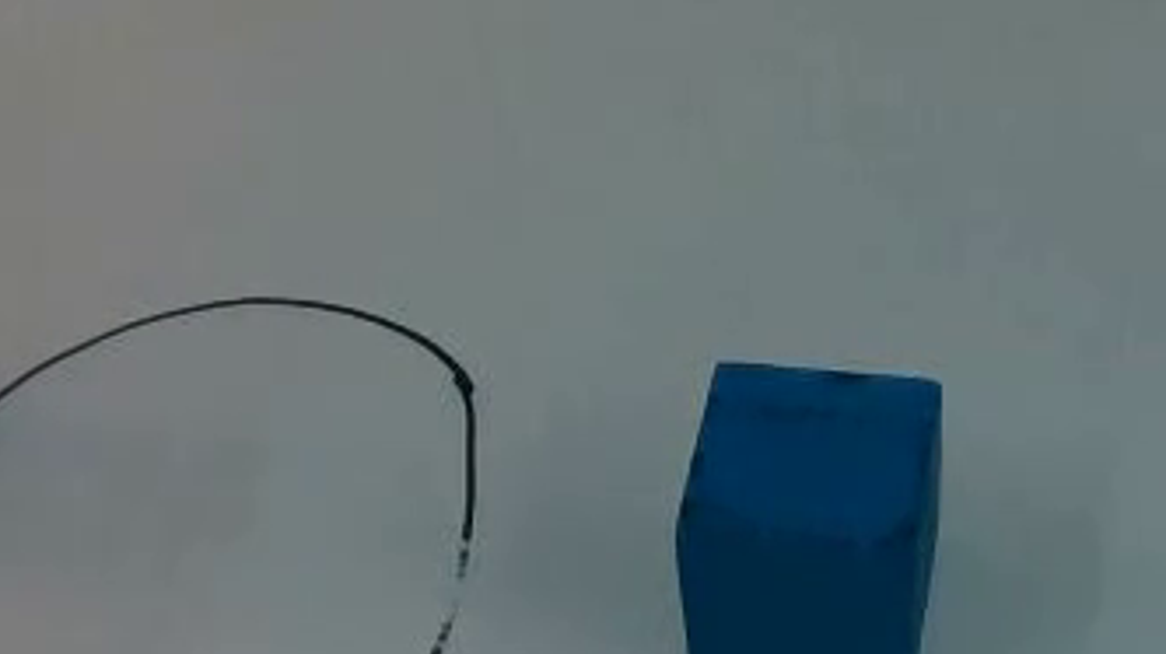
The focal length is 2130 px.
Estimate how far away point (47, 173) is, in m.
0.599
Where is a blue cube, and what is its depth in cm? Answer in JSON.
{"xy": [810, 505], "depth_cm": 43.8}
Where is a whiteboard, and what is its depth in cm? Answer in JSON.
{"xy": [600, 155], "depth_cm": 59.3}
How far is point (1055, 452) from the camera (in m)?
0.514
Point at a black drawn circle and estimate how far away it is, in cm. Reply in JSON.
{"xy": [264, 302], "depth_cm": 56.1}
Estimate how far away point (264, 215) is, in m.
0.584
